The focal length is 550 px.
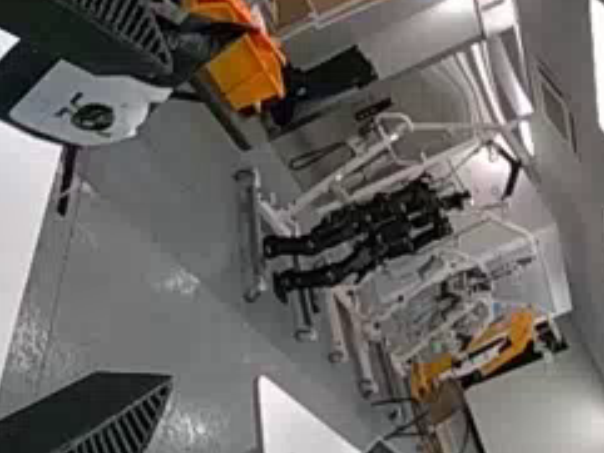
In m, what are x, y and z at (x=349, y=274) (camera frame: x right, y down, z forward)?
(0.310, 0.302, 3.462)

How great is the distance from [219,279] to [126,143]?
0.818 meters

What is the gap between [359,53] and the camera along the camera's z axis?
5.384 m

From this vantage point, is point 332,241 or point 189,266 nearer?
point 189,266

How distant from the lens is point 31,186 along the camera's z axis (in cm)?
67.8

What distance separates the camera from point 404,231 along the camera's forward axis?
3.312 meters

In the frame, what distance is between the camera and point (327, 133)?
566.8 cm

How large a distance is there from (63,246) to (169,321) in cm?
56.6

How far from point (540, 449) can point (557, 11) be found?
6.032m

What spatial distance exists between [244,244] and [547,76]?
3544 mm

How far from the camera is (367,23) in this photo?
16.429 ft

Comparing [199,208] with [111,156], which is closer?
[111,156]

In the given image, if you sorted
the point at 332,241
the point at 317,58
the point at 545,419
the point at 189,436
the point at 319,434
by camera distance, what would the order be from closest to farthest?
1. the point at 319,434
2. the point at 189,436
3. the point at 332,241
4. the point at 317,58
5. the point at 545,419

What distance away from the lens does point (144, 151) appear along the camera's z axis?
2.817m

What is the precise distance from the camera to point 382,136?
3760 millimetres

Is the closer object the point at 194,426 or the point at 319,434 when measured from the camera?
the point at 319,434

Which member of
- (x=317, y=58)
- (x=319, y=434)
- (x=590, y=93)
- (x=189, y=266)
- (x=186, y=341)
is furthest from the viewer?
(x=317, y=58)

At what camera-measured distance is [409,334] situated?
5.631 meters

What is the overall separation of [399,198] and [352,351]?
5.823 feet

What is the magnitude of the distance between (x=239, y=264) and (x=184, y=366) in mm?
1004

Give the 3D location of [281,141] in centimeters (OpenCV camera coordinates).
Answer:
(-18.1, -83.3, 536.6)

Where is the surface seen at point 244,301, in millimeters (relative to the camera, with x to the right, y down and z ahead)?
(-310, 417, 3096)

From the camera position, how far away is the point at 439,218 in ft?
10.777
